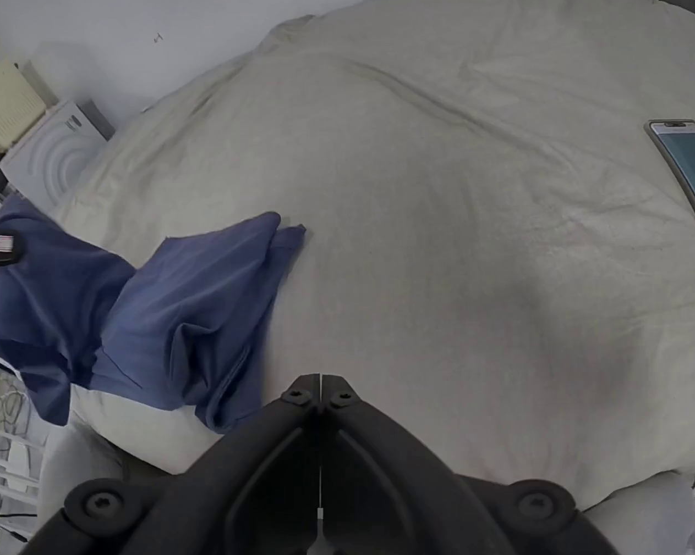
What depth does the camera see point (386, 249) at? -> 0.234m
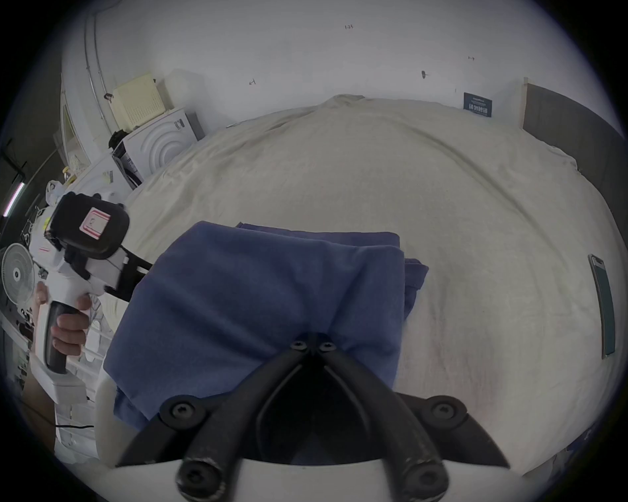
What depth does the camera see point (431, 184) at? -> 0.200m
